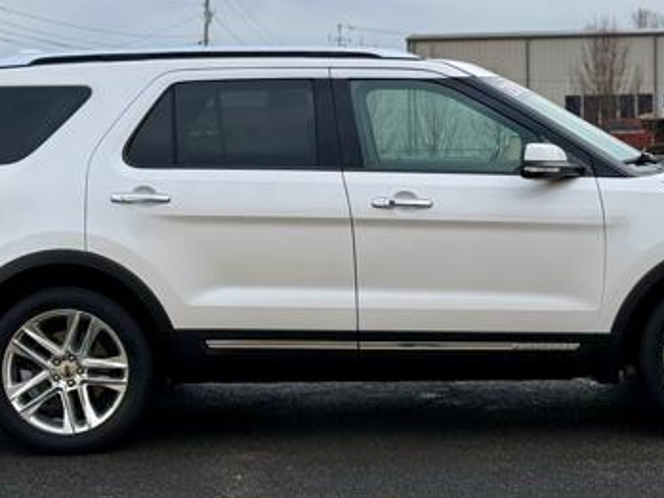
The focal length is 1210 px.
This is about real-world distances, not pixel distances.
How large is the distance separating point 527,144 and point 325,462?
1761mm

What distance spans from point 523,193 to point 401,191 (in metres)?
0.57

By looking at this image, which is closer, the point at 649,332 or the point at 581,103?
the point at 649,332

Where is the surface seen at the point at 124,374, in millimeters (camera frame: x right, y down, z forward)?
(-970, 590, 5785)

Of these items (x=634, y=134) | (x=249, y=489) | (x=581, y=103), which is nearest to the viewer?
(x=249, y=489)

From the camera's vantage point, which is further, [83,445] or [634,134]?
[634,134]

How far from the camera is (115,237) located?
571 cm

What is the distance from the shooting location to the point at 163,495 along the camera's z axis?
519 centimetres

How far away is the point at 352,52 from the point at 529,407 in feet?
7.24

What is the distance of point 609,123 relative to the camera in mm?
52708

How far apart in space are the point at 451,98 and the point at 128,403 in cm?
210

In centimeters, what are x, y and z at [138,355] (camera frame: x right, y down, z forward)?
(-90, 50, 575)

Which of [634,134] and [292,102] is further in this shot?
[634,134]

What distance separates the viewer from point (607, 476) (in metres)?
5.24

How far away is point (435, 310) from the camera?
563 cm

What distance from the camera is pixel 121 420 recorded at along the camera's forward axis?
19.0 ft

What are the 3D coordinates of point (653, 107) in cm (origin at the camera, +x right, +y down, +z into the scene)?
(1611, -707, 5990)

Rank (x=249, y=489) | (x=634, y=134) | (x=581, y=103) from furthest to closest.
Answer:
(x=581, y=103) > (x=634, y=134) > (x=249, y=489)

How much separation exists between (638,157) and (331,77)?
5.26ft

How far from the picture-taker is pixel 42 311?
580 centimetres

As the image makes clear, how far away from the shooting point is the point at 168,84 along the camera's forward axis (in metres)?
5.94

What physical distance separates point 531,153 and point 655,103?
188 feet

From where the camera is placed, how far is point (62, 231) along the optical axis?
5.72 meters
